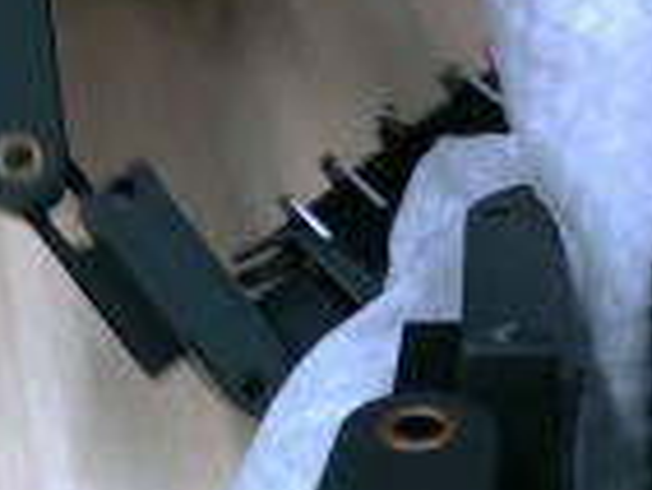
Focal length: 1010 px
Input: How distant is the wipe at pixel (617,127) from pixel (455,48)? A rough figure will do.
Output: 11 cm
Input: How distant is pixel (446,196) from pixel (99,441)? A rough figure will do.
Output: 8 cm
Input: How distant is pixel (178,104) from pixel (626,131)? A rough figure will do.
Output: 12 cm
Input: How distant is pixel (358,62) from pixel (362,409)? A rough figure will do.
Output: 13 cm
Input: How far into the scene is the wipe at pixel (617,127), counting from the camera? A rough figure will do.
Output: 8 cm
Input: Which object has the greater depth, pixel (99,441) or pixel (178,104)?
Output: pixel (178,104)
